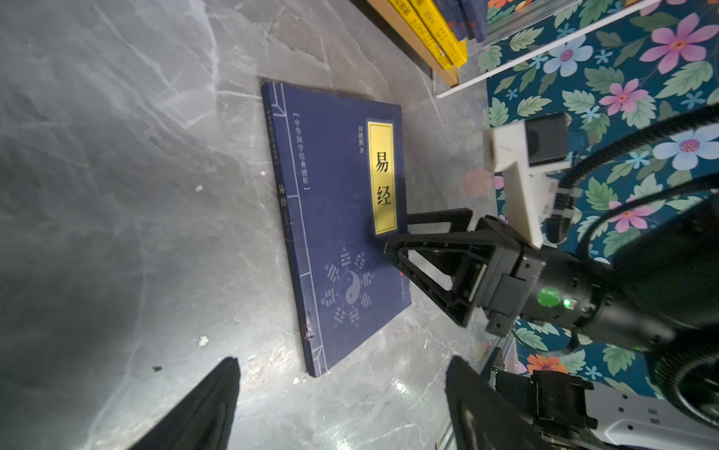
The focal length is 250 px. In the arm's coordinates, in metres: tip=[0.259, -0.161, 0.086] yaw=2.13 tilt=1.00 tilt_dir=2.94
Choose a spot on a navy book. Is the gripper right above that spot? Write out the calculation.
Navy book: at (335, 136)
Spot straight below the gripper: (244, 340)
Error right in the picture ≈ 0.056 m
Error up in the picture ≈ 0.135 m
Picture right, in the arm's axes = (cos(yaw), sin(yaw)) = (cos(2.13), sin(2.13)) = (-0.531, 0.848)
Picture up, in the arm's axes = (-sin(yaw), cos(yaw)) = (-0.848, -0.531)
Move = error right * picture right + error up * picture up = 0.056 * (-0.531, 0.848) + 0.135 * (-0.848, -0.531) = (-0.144, -0.024) m
New position = tip + move = (0.259, -0.161) + (-0.144, -0.024) = (0.115, -0.185) m
Length of the move = sqrt((-0.144)^2 + (-0.024)^2) = 0.146 m
Lined up (within 0.02 m)? 0.146 >= 0.02, so no
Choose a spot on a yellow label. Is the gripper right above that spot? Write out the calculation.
Yellow label: at (380, 132)
Spot straight below the gripper: (244, 340)
Error right in the picture ≈ 0.110 m
Error up in the picture ≈ 0.159 m
Picture right, in the arm's axes = (cos(yaw), sin(yaw)) = (cos(2.13), sin(2.13)) = (-0.531, 0.848)
Picture up, in the arm's axes = (-sin(yaw), cos(yaw)) = (-0.848, -0.531)
Move = error right * picture right + error up * picture up = 0.110 * (-0.531, 0.848) + 0.159 * (-0.848, -0.531) = (-0.193, 0.009) m
New position = tip + move = (0.259, -0.161) + (-0.193, 0.009) = (0.066, -0.152) m
Length of the move = sqrt((-0.193)^2 + 0.009^2) = 0.193 m
Lined up (within 0.02 m)? 0.193 >= 0.02, so no
